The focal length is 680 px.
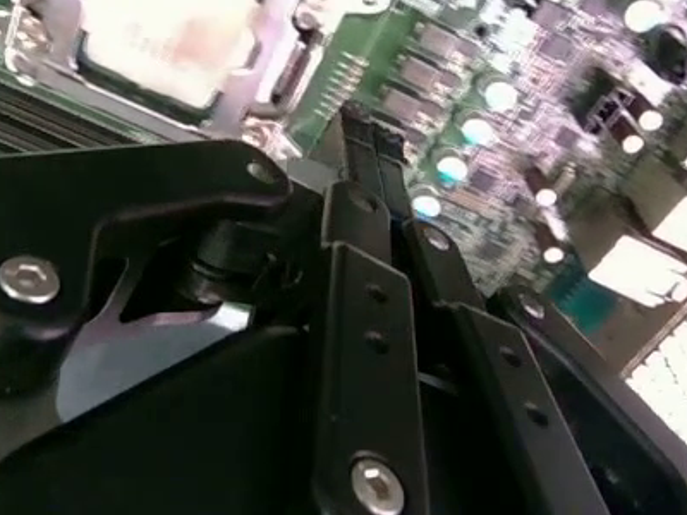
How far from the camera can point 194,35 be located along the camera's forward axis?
18.0 centimetres

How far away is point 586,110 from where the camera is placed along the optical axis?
197mm

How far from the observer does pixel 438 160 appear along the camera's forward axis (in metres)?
0.202

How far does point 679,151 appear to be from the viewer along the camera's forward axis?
197 millimetres

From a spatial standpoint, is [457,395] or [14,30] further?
[14,30]

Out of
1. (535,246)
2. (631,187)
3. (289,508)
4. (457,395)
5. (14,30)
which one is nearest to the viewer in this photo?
(289,508)

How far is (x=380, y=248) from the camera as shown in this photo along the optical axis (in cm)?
10.9

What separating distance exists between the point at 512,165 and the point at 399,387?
0.148 meters

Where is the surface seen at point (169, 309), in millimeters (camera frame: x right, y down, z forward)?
(-27, 8, 105)

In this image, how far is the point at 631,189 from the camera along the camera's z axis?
0.208 m

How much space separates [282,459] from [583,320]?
182mm

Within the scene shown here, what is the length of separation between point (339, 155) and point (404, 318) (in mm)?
58

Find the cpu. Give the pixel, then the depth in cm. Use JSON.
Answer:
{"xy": [172, 16], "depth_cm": 17.7}

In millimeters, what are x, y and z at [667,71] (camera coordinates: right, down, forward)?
(85, -49, 179)

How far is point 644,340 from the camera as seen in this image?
0.682ft

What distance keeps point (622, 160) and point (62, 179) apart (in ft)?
0.573

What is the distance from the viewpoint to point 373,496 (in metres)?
0.063

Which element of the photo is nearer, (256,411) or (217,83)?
(256,411)
